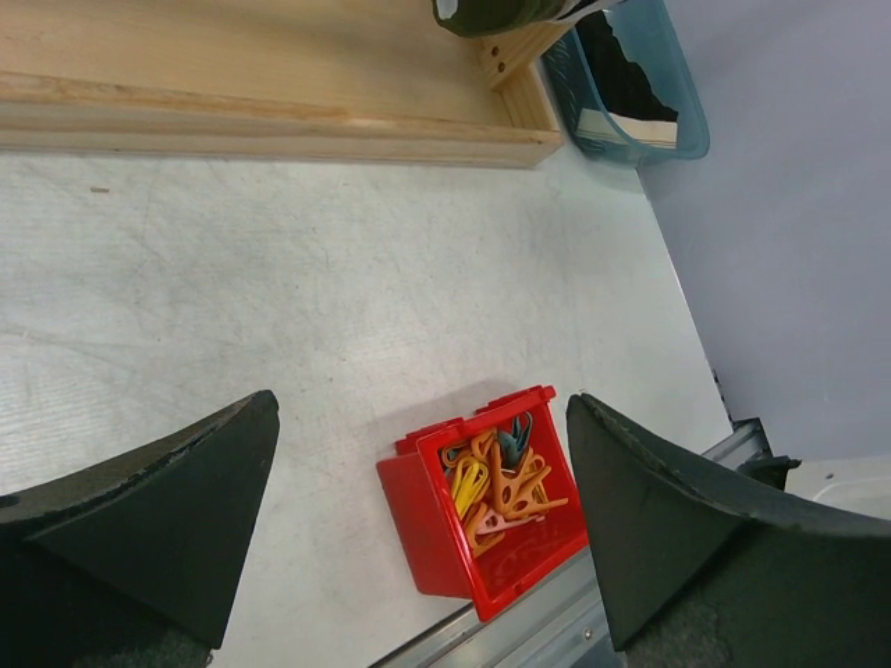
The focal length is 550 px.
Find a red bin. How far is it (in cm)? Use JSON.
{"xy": [533, 549], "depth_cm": 40.3}
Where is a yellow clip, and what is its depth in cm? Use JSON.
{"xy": [471, 473], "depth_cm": 42.0}
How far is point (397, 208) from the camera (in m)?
0.498
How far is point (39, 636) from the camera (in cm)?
6.5
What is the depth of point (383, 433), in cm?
42.1
